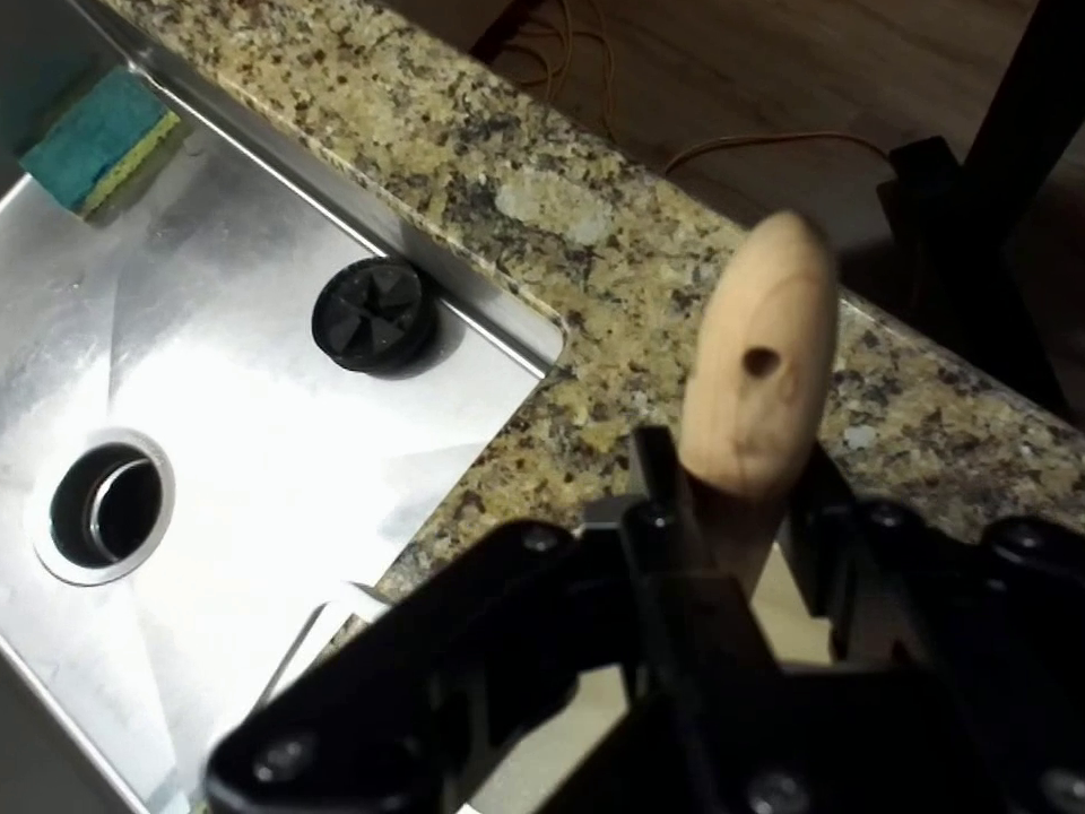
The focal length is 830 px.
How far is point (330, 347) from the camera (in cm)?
55.9
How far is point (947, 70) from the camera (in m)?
1.29
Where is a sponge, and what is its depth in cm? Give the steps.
Pixel: (95, 141)
Edges: (48, 194), (151, 91)
Apparent size = sqrt((151 - 48)^2 + (194 - 91)^2) = 146 px
True size ≈ 11.3 cm
Depth = focal length * true size / apparent size = 830 * 11.3 / 146 = 64.2 cm
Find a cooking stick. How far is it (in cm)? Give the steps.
Pixel: (760, 304)
Edges: (687, 386), (821, 418)
Apparent size = sqrt((821 - 687)^2 + (418 - 386)^2) = 138 px
True size ≈ 2.5 cm
Depth = focal length * true size / apparent size = 830 * 2.5 / 138 = 15.0 cm
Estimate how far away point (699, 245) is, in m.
0.39
